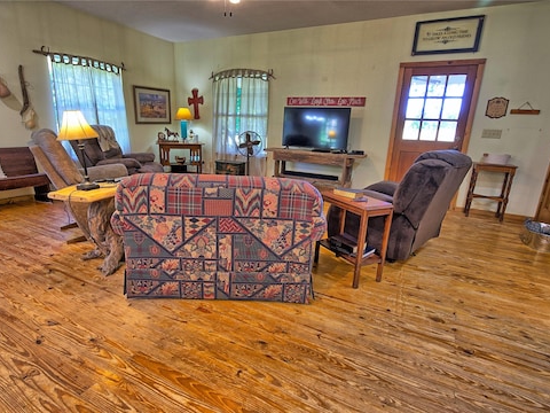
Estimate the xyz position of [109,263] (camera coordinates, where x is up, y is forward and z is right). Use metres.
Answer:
(-0.43, 2.28, -1.27)

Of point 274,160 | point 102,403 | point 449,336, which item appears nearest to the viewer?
point 102,403

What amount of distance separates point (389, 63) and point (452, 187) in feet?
8.70

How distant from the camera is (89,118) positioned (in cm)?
457

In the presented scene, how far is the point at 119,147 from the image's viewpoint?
4.58 meters

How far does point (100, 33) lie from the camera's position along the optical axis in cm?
458

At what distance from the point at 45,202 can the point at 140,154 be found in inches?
55.9

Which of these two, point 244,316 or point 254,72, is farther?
point 254,72

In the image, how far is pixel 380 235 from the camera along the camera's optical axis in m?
2.47

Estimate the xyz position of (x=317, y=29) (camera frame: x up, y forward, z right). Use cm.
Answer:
(273, 474, 65)

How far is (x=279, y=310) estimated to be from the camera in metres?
1.93

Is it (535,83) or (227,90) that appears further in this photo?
(227,90)

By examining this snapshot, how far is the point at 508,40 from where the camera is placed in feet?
12.6

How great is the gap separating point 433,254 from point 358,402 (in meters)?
1.98

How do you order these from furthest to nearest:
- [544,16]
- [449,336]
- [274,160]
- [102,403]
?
[274,160], [544,16], [449,336], [102,403]

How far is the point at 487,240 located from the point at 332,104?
2839 mm

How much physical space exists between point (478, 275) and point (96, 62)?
5.53m

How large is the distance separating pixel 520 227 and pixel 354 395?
363 centimetres

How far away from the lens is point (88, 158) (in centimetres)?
405

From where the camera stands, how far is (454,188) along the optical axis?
8.69ft

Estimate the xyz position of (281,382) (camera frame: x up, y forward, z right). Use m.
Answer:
(-0.81, 1.42, 0.03)

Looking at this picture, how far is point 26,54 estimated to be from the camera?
12.5 feet

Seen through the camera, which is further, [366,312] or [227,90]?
[227,90]
